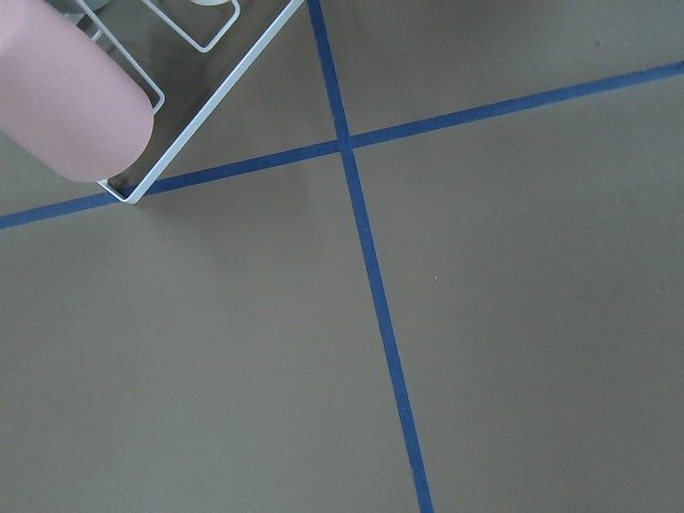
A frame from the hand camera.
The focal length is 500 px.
Q1. Measure the surface at (532, 494) to the surface at (487, 440), straight line.
A1. About 52 millimetres

Q2. Kindly provide the distance between the surface at (235, 173) and the surface at (230, 135).
A2. About 30 millimetres

Q3. Could you work out the distance between the surface at (218, 428) and the surface at (617, 154)?
A3. About 366 millimetres

Q4. Is the camera more than 200 millimetres away from the surface at (218, 428)? Reply YES or NO.
A4. YES

Q5. Would you say the surface at (230, 135) sits under 690 millimetres away from the camera? Reply YES or NO.
A5. YES

